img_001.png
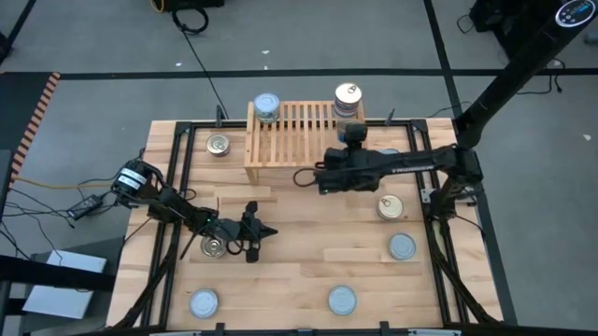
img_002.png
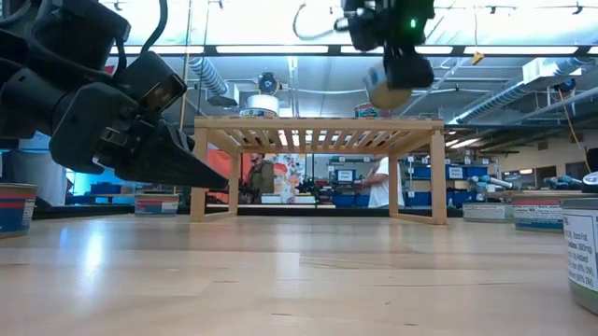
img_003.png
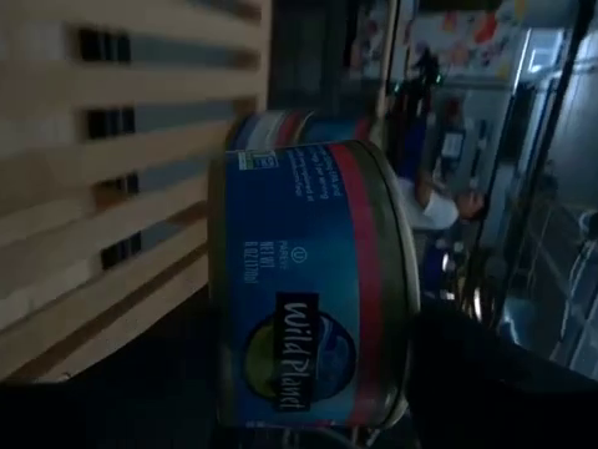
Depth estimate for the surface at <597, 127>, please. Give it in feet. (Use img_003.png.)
13 ft

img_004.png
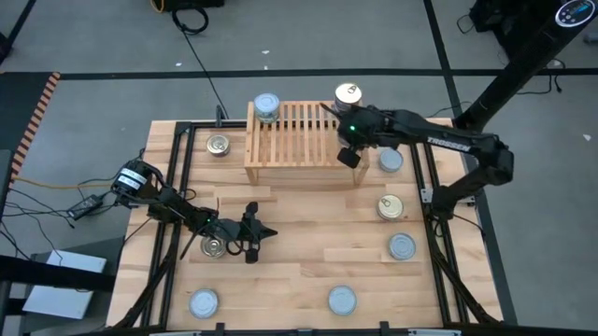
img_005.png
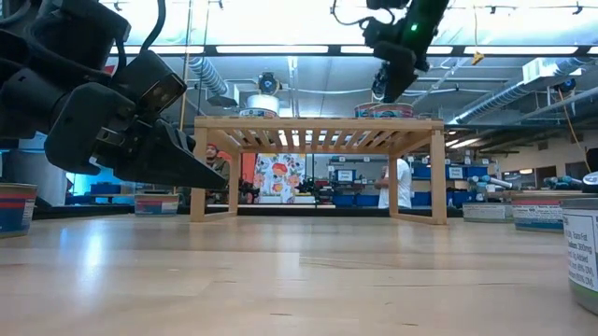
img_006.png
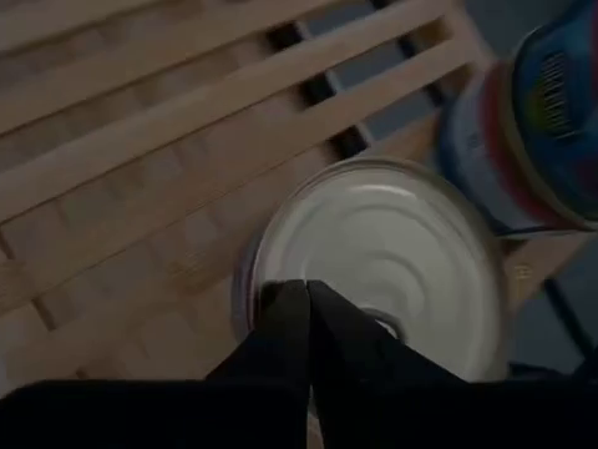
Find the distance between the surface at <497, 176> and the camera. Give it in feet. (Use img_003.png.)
15 ft

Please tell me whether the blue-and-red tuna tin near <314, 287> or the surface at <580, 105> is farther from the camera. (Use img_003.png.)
the surface at <580, 105>

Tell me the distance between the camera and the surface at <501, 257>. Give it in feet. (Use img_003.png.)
15 ft

